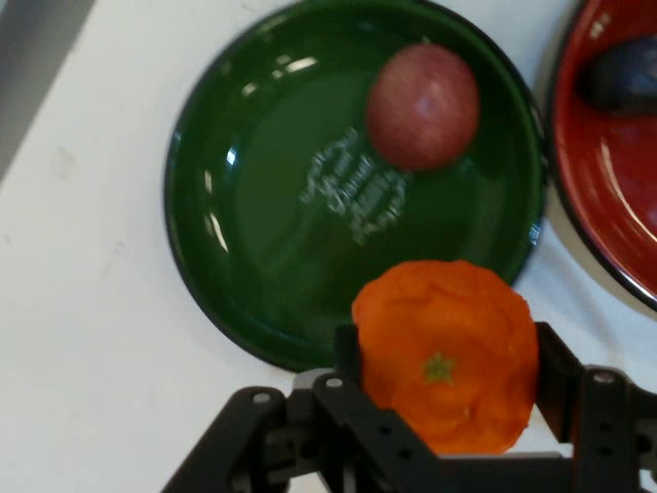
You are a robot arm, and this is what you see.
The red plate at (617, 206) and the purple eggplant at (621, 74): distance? 7.0 cm
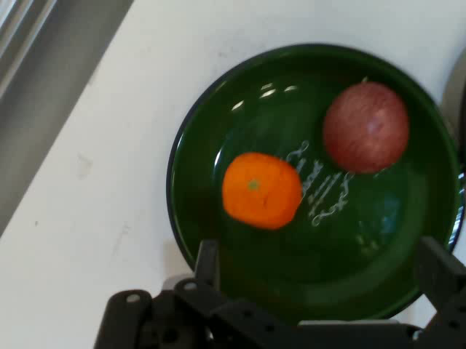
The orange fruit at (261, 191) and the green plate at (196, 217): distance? 7.3 cm
